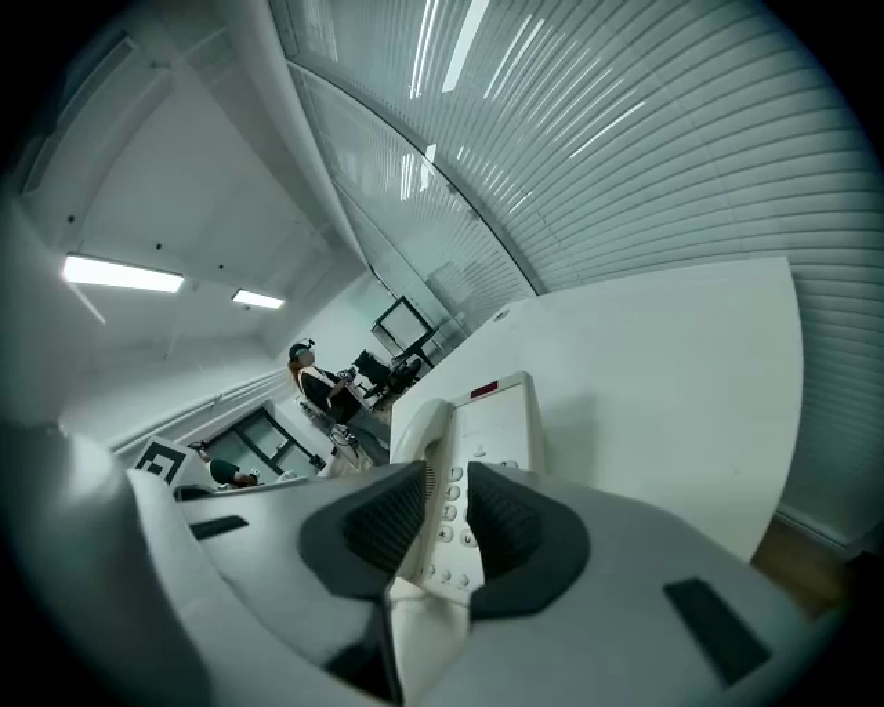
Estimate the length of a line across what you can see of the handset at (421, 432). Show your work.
Real span ~ 3.9 cm
Endpoints: (407, 425), (437, 441)
Span in pixels = sqrt((437 - 407)**2 + (441 - 425)**2) = 34 px
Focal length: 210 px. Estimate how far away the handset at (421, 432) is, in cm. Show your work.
Depth = focal length * real span / span in pixels = 210 * 3.9 / 34 = 24.1 cm
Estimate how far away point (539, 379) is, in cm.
30.5
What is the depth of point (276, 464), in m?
2.905
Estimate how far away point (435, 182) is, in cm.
59.2
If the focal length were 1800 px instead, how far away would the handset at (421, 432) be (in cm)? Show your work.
Depth = focal length * real span / span in pixels = 1800 * 3.9 / 34 = 206.5 cm
